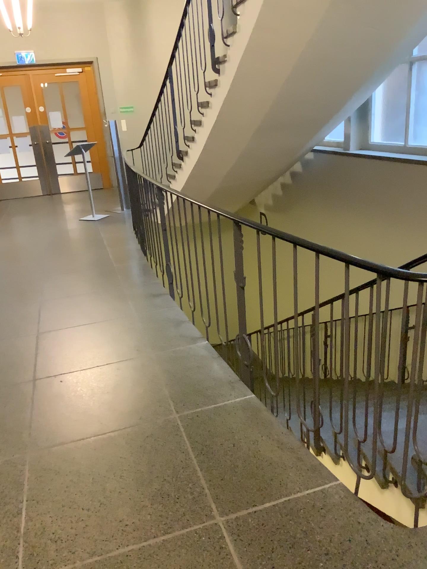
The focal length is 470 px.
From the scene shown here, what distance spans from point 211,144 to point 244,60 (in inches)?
52.7

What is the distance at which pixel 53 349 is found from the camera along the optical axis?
3.10m

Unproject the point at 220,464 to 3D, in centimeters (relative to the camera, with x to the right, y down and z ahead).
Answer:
(3, 78, 198)

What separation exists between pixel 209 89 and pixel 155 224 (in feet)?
4.62

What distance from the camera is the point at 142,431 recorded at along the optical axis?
2.22m

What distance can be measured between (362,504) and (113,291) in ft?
9.17

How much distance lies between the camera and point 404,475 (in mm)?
1806

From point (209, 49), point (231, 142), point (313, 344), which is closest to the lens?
point (313, 344)

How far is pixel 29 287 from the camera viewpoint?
4.32 metres

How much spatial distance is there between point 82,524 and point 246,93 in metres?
3.44

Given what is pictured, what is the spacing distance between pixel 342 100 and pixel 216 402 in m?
3.10

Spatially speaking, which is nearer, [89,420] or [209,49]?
[89,420]

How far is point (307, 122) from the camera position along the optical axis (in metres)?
4.58

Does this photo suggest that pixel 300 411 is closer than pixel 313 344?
No

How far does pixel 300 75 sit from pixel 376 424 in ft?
9.10

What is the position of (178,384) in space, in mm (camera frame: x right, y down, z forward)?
(-190, 583, 2588)

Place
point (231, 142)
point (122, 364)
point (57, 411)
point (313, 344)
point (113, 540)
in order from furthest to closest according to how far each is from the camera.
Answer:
point (231, 142), point (122, 364), point (57, 411), point (313, 344), point (113, 540)

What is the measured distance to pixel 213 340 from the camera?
2.90 metres

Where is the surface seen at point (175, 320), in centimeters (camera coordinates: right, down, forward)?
(-26, 30, 336)

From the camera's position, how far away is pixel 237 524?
1.68 m

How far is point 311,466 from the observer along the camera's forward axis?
191cm

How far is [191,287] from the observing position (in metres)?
3.22

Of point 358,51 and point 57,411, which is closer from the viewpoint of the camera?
point 57,411
